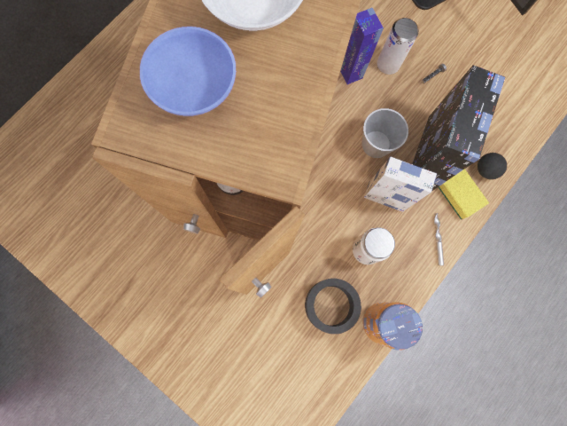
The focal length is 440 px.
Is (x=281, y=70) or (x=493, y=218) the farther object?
(x=493, y=218)

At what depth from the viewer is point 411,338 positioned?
0.749 m

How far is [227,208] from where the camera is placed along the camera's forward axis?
69.8cm

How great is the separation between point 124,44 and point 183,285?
0.552 metres

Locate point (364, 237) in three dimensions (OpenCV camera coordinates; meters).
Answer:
(0.149, 0.045, 0.806)

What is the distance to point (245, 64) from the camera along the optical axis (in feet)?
1.730

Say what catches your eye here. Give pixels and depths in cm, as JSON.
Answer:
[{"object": "can", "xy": [397, 45], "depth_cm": 87.6}, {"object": "jar", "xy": [392, 325], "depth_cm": 75.2}, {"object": "box", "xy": [459, 125], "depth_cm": 73.5}]

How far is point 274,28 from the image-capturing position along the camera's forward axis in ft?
1.765

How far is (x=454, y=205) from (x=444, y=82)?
285 mm

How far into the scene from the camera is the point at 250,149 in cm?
50.6

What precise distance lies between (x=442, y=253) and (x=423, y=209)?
100mm

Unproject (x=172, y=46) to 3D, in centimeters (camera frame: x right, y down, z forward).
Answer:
(-13.0, -19.4, 51.2)

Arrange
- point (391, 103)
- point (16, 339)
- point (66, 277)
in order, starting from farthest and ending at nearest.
point (16, 339), point (391, 103), point (66, 277)

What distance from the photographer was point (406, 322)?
754 millimetres

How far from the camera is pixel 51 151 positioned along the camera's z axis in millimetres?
927

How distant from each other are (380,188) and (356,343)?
1.015 ft

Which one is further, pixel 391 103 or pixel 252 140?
pixel 391 103

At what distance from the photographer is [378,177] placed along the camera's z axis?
0.818 meters
